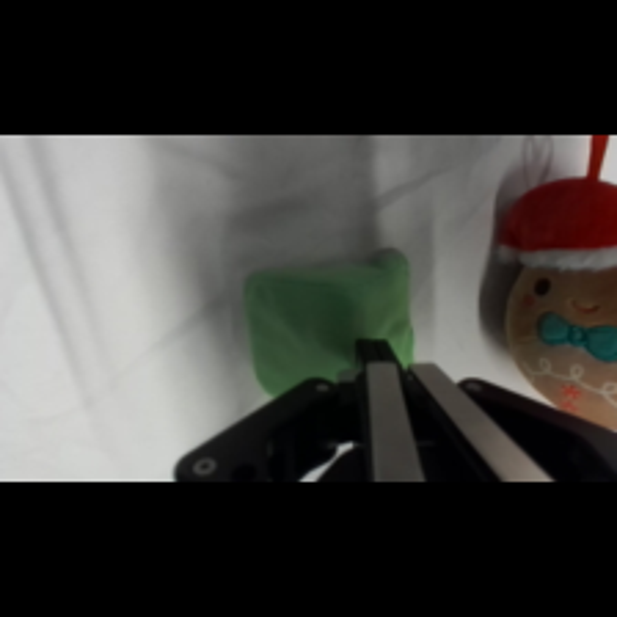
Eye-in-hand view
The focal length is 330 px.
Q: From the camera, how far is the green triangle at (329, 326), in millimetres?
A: Approximately 175 millimetres.
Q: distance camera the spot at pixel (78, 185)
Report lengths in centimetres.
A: Approximately 18.1 centimetres.
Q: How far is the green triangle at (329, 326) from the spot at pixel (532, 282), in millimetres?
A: Approximately 113 millimetres.
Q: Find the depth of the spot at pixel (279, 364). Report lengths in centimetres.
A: Approximately 19.4 centimetres.
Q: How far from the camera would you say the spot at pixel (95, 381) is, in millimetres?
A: Approximately 213 millimetres.
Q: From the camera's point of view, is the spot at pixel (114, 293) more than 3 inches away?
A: Yes.
